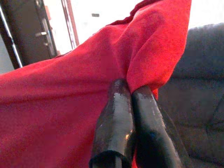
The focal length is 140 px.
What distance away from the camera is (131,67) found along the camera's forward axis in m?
0.082

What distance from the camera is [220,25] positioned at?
0.474 m

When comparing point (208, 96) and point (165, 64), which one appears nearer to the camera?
point (165, 64)

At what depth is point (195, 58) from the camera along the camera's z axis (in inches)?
19.48

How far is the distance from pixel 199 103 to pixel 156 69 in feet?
1.700

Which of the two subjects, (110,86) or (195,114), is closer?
(110,86)

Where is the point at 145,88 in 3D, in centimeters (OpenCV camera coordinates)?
(1.8, 0.3, 7.4)

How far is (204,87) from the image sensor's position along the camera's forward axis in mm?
501

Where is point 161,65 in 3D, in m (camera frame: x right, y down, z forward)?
(0.028, -0.009, 0.079)

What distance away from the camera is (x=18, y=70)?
124mm

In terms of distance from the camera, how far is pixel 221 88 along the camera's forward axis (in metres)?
0.476

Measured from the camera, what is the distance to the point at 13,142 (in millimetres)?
107

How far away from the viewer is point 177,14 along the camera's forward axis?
8.6cm

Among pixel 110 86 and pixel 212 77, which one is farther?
pixel 212 77

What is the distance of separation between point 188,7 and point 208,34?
492mm

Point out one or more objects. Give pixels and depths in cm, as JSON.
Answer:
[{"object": "fabric", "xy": [70, 105], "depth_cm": 10.8}]

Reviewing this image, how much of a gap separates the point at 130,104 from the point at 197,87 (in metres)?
0.541

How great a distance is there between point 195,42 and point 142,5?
48.8cm
